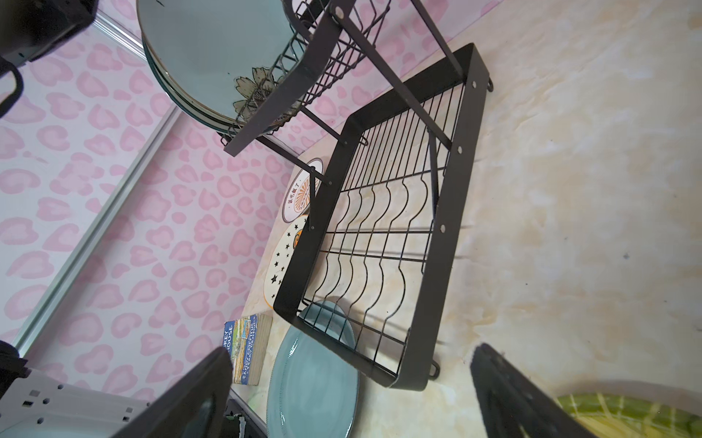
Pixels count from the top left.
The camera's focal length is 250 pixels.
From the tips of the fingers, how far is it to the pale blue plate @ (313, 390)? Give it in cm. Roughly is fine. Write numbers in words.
thirty-four centimetres
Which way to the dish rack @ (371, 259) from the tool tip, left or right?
right
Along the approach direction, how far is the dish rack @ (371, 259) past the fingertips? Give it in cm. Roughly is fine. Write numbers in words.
twenty-seven centimetres
